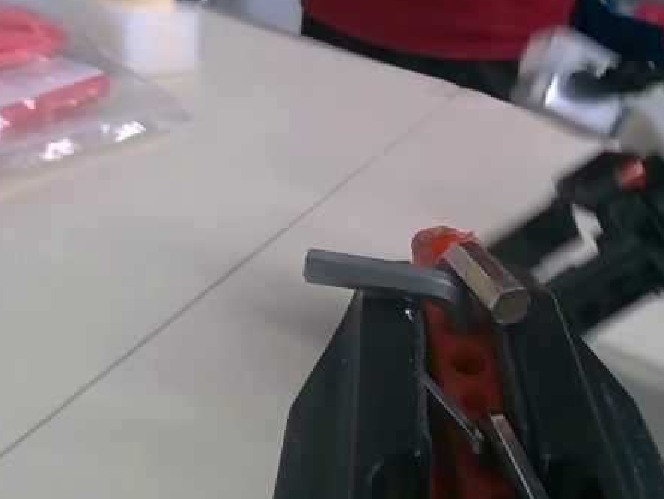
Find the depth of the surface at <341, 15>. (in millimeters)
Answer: 766 mm
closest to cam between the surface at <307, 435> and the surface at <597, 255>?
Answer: the surface at <307, 435>
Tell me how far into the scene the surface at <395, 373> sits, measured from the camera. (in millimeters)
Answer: 64 mm
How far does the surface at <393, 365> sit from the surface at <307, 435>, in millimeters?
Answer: 12 mm
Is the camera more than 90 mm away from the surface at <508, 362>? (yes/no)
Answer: no
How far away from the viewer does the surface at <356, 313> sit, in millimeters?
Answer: 75 mm
